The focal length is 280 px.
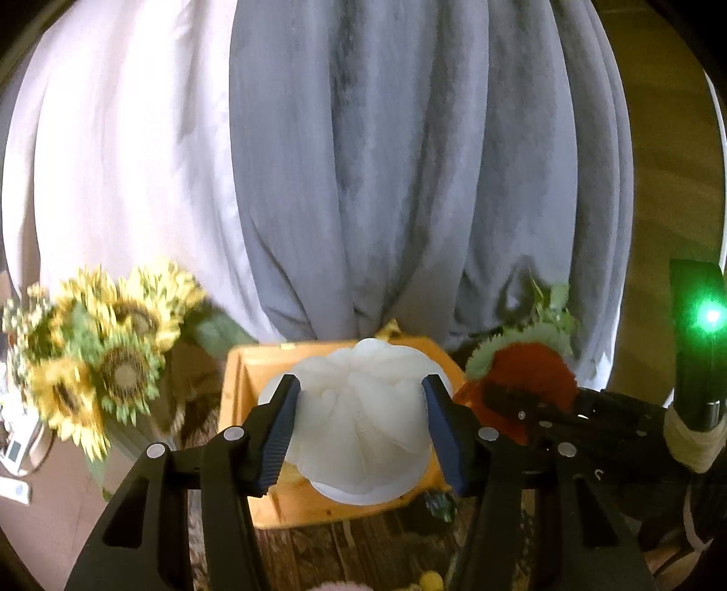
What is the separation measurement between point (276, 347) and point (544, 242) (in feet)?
1.416

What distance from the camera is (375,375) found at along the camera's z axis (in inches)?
4.93

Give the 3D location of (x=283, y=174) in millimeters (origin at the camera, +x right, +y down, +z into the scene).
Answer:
(-91, -156, 292)

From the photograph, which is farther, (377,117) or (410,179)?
(410,179)

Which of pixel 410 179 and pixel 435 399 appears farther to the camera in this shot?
pixel 410 179

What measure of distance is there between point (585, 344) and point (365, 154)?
475mm

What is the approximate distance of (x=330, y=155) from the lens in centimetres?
28.0

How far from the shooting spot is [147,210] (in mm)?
272

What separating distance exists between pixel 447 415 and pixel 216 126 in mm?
418

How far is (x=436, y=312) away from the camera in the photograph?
415 mm

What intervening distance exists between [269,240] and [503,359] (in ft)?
1.060

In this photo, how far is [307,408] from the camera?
11.4 centimetres

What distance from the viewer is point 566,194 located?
322mm

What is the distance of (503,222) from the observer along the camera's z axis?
39.1 cm

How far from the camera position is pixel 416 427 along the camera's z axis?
11.2 cm

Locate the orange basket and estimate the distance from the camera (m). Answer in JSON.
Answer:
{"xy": [241, 391], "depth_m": 0.288}

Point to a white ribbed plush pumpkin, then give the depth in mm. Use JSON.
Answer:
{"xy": [364, 423], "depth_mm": 112}

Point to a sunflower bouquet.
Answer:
[100, 364]

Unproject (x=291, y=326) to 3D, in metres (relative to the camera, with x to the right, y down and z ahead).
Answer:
(-0.123, 0.035, 0.487)

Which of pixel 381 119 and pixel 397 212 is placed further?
pixel 397 212
